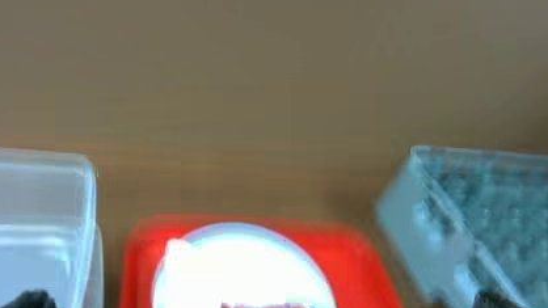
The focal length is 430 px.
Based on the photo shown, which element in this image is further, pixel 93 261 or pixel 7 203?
pixel 93 261

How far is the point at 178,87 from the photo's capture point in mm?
530

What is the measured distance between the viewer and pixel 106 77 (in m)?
0.500

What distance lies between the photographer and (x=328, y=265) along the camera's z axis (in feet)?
1.671

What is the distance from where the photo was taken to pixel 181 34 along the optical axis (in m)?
0.489

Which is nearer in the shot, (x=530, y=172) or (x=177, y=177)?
(x=177, y=177)

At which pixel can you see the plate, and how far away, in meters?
(237, 292), 0.440 meters

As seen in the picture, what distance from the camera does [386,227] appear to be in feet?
1.935

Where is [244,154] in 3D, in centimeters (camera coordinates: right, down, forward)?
(-4.3, 0.0, 62.1)

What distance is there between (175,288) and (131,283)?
0.044 meters

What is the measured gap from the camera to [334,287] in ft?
1.591

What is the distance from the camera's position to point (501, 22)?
23.08 inches

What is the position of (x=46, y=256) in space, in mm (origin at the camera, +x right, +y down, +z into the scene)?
(-224, 101, 411)

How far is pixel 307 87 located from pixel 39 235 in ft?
1.191

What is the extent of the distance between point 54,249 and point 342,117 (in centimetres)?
40.7

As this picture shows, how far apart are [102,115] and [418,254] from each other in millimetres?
430

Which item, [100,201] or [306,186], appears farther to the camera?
[306,186]

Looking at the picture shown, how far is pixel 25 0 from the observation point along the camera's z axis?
42.8cm
